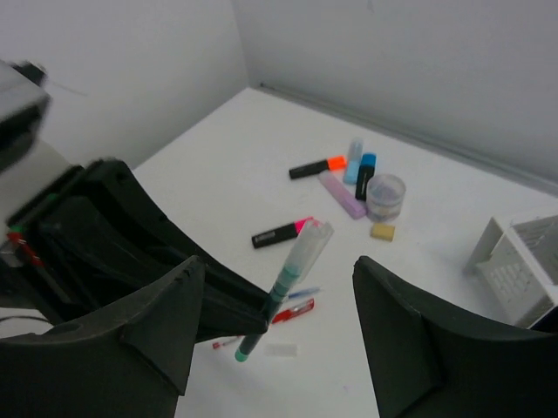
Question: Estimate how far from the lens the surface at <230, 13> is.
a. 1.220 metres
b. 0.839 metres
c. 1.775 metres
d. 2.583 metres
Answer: b

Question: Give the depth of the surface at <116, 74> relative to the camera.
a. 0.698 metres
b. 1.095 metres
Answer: a

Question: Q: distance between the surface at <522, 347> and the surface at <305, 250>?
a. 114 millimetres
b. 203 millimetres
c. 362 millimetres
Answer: a

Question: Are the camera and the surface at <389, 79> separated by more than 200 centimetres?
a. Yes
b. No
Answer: b

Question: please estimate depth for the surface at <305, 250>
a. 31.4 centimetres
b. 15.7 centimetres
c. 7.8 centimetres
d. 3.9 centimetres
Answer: b

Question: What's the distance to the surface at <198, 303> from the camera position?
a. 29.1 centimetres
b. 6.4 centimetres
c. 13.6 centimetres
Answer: c

